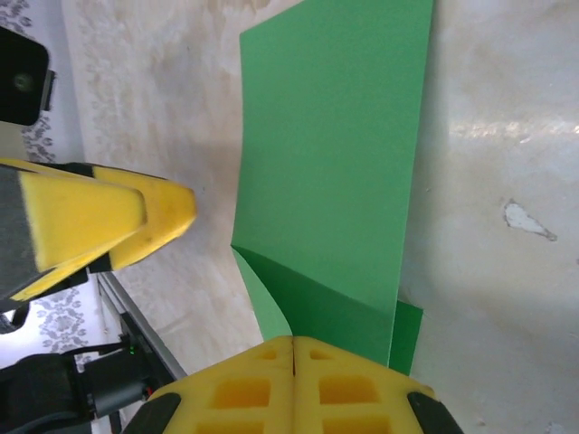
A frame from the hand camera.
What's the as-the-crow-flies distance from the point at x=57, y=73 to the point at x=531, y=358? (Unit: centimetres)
About 69.5 cm.
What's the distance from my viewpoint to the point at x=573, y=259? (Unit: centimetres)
About 7.7 cm.
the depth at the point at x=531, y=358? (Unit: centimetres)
About 8.7 cm.
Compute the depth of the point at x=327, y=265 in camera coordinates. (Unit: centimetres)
About 13.1 cm.
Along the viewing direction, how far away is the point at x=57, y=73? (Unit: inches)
About 22.1 in.
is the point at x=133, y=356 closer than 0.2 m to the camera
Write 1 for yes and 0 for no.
0
